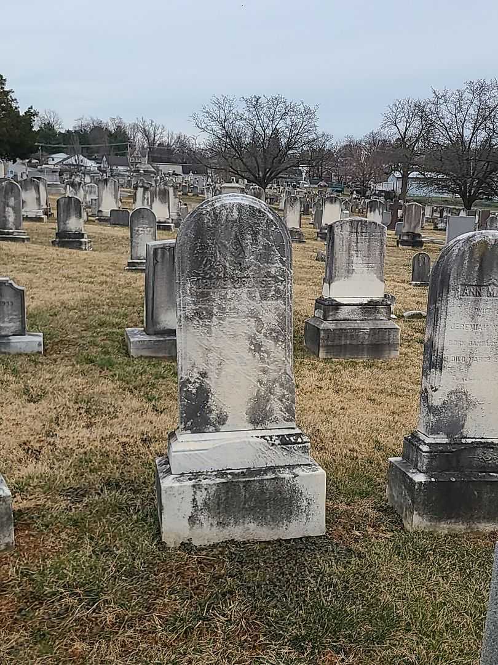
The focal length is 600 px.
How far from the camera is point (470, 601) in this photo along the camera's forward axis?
3.13 meters

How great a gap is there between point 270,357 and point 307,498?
90 centimetres

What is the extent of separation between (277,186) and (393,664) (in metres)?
54.7

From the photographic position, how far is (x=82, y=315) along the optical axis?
9.30 m

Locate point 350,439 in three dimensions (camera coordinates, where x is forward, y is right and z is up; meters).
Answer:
(5.21, 0.88, -0.92)

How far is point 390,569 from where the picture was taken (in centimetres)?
339

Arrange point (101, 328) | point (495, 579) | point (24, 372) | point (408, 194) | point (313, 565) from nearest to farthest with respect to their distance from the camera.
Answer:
point (495, 579) < point (313, 565) < point (24, 372) < point (101, 328) < point (408, 194)

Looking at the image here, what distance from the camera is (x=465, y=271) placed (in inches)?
151

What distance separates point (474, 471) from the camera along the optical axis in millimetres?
3922

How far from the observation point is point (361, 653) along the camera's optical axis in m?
2.77

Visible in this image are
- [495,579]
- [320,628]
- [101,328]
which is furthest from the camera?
[101,328]

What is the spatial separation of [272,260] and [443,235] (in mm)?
27711

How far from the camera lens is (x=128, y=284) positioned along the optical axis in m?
11.8

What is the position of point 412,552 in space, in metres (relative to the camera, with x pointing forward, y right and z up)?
(3.60, 0.98, -1.31)

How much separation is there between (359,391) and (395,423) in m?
1.00

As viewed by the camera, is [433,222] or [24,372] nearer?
[24,372]

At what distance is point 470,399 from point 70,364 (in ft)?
15.5

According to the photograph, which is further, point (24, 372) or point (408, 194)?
point (408, 194)

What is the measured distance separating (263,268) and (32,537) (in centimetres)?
211

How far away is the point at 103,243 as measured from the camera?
1822cm

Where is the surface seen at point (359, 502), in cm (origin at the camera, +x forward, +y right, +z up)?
(419, 77, -118)

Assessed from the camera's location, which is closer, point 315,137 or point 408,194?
point 315,137

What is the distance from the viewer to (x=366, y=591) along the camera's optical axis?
3182 mm
